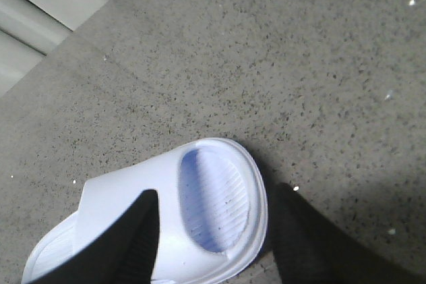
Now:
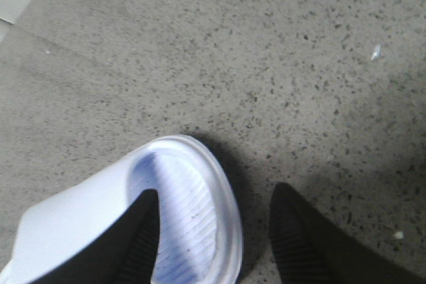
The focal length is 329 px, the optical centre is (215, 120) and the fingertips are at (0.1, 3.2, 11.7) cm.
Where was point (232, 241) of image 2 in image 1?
[260, 220]
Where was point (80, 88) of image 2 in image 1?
[132, 92]
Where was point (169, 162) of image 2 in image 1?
[211, 158]
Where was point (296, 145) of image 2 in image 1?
[317, 157]
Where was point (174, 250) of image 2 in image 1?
[207, 228]
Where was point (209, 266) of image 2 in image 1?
[240, 237]
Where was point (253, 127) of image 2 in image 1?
[283, 140]
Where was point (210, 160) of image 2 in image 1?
[249, 158]
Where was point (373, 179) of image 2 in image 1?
[376, 188]
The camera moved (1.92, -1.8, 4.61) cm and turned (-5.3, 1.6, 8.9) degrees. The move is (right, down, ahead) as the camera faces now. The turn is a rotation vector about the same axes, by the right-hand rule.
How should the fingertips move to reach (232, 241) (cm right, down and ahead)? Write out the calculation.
In image 1: (260, 220)
Lens distortion: small
Without the rotation = (260, 220) rotated by (5.3, -1.6, -8.9) degrees = (262, 180)
Shift in y = 180 - 241 = -61 px
Pixels from centre = 180 - 120 = 60 px
Depth = (focal length * move down - pixels from centre * move ahead) / shift = (329 * (-1.8) - 60 * 4.61) / (-61) = (-592.2 - 276.6) / (-61) = -868.8 / (-61) = 14.2 cm
Right of the camera = (x - centre x) * depth / focal length = (232 - 215) * 14.2 / 329 = 0.7 cm
Down from the camera = (y - centre y) * depth / focal length = (241 - 120) * 14.2 / 329 = 5.2 cm
From the fingertips = (right, down, depth) - fingertips = (0.7, 5.2, 14.2) - (0.1, 3.2, 11.7) = (0.6, 2.0, 2.5) cm
Between the fingers? no
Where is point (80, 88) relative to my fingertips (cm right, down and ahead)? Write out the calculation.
In image 1: (132, 92)
Lens distortion: small
Without the rotation = (132, 92) rotated by (5.3, -1.6, -8.9) degrees = (115, 75)
Shift in x = 115 - 80 = 35 px
Pixels from centre = 115 - 215 = -100 px
Depth = (focal length * move right - pixels from centre * move ahead) / shift = (329 * 1.92 - (-100) * 4.61) / 35 = (631.68 - (-461)) / 35 = 1092.68 / 35 = 31.2 cm
Right of the camera = (x - centre x) * depth / focal length = (80 - 215) * 31.2 / 329 = -12.8 cm
Down from the camera = (y - centre y) * depth / focal length = (88 - 120) * 31.2 / 329 = -3.0 cm
From the fingertips = (right, down, depth) - fingertips = (-12.8, -3.0, 31.2) - (0.1, 3.2, 11.7) = (-12.9, -6.2, 19.5) cm
Between the fingers? no
